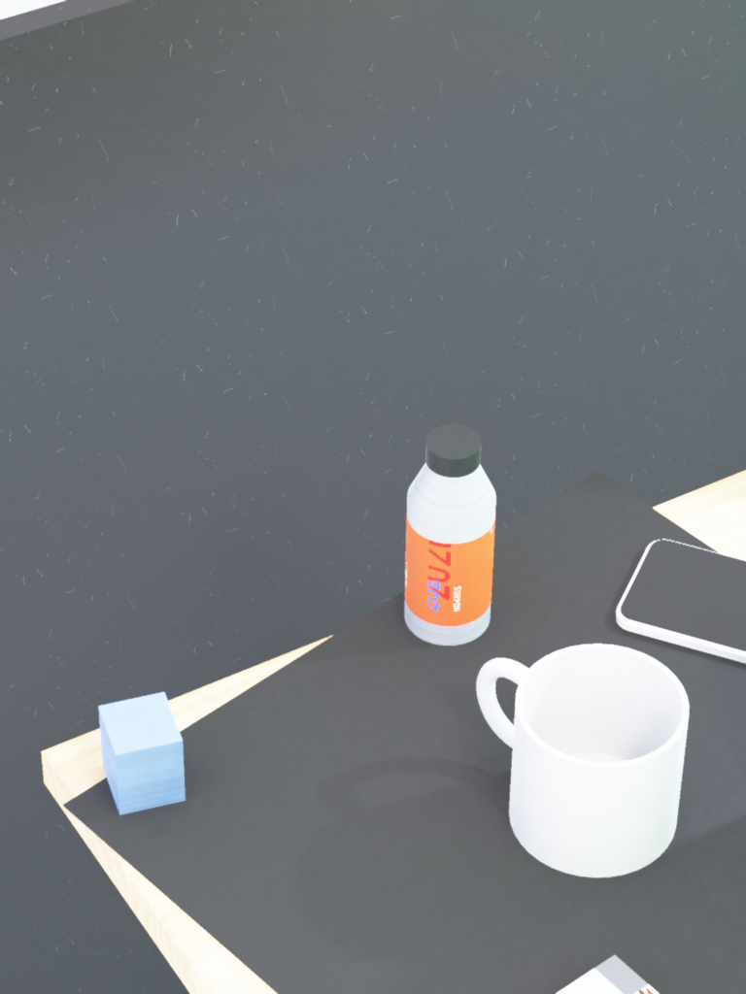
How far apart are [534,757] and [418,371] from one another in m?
0.58

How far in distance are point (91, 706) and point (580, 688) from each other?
58.5 cm

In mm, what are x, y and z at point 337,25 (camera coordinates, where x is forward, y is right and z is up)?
(1832, -22, 289)

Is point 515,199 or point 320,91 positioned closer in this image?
point 320,91

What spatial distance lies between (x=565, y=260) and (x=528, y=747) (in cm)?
62.0

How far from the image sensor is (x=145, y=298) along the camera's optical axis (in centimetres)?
188.1

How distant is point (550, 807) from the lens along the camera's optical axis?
60.25 inches

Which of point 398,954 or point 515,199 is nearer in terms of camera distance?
point 398,954

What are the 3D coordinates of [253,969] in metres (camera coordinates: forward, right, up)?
(1.504, -0.060, -0.238)

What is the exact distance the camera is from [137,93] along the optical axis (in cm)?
178.1

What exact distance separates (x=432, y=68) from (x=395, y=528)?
1.254 ft

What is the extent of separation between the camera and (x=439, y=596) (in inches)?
65.29

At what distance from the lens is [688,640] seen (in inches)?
66.06

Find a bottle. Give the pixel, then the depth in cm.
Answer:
[450, 540], 163.0 cm

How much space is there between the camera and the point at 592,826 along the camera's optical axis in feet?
5.01

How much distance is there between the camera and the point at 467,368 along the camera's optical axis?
6.816 ft

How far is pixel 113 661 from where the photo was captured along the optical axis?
6.770 feet

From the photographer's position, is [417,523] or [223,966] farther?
[417,523]
